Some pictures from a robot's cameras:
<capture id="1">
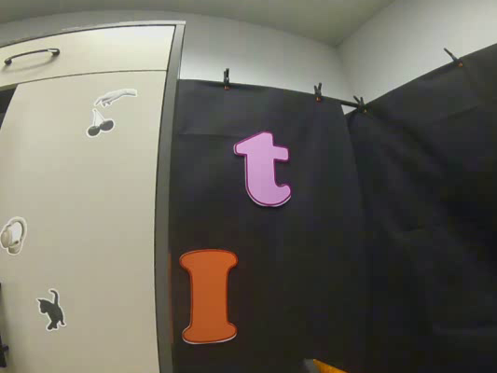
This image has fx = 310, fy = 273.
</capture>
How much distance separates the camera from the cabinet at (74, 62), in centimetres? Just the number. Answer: 40.9
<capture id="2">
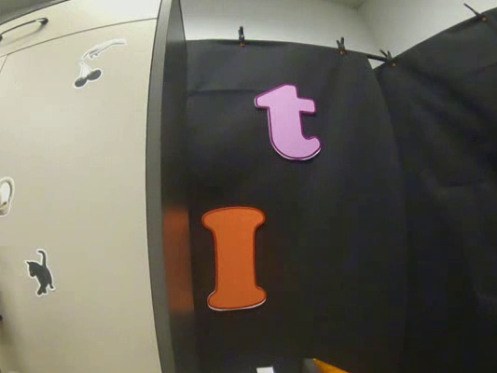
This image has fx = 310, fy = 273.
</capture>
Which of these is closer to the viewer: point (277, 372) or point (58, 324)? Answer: point (58, 324)
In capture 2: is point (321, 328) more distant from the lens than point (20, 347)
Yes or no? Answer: yes
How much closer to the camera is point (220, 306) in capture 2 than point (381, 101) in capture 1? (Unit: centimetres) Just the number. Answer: 37.1
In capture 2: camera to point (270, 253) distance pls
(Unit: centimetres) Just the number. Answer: 89.2
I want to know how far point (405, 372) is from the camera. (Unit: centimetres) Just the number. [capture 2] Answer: 76.4
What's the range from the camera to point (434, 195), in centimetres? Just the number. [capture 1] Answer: 89.8
